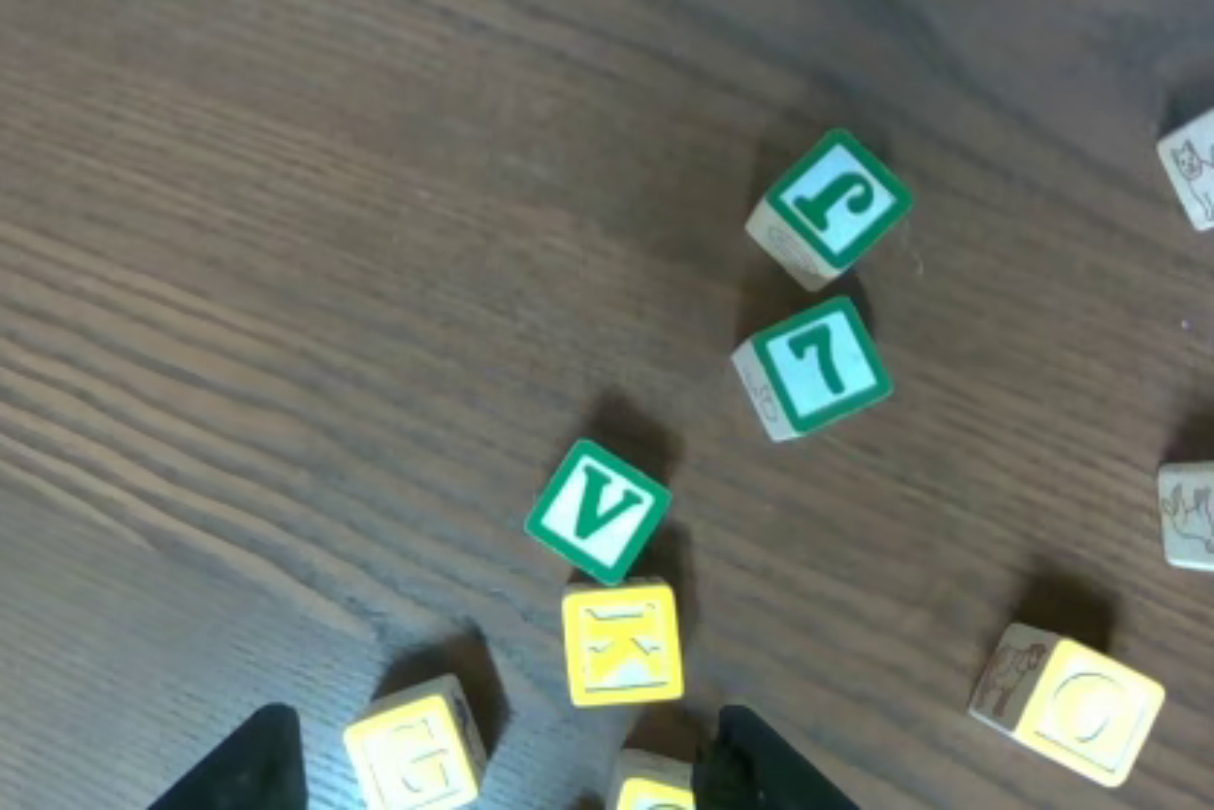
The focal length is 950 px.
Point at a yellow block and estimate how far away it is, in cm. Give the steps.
Location: (618, 619)
Opposite edges: (616, 588), (628, 704)
Apparent size = sqrt((628 - 616)^2 + (704 - 588)^2) = 117 px
True size ≈ 3.1 cm
Depth = focal length * true size / apparent size = 950 * 3.1 / 117 = 25.2 cm
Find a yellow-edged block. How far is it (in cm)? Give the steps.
Location: (411, 741)
Opposite edges: (359, 775), (477, 733)
Apparent size = sqrt((477 - 359)^2 + (775 - 733)^2) = 125 px
True size ≈ 3.4 cm
Depth = focal length * true size / apparent size = 950 * 3.4 / 125 = 25.8 cm
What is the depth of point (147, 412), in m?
0.301
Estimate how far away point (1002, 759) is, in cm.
27.2
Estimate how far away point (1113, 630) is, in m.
0.272
